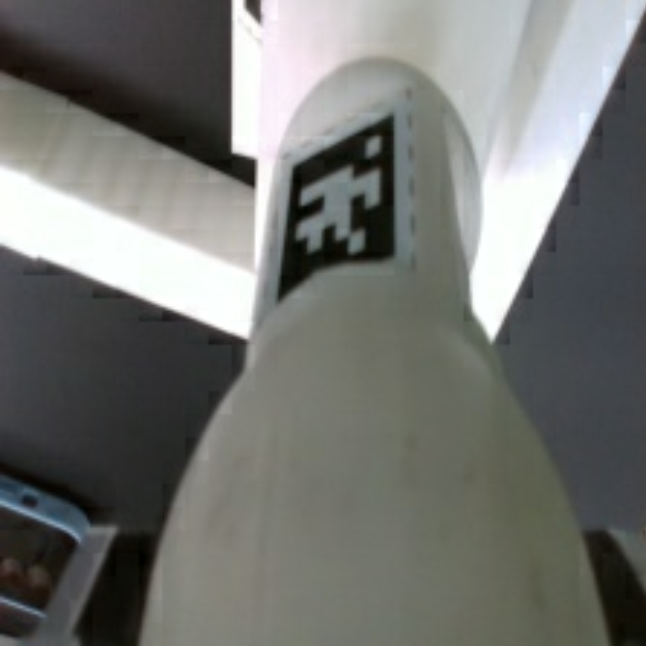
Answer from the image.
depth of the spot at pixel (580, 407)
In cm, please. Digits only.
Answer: 24.2
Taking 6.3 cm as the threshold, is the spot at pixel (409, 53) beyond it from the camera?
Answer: Yes.
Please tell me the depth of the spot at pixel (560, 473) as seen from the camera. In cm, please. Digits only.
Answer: 26.4
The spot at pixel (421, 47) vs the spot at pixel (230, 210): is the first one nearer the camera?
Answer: Yes.
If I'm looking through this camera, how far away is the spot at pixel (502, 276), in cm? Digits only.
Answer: 16.7
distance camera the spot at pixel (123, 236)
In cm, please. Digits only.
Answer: 16.9
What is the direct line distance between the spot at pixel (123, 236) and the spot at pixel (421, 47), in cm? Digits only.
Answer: 11.8
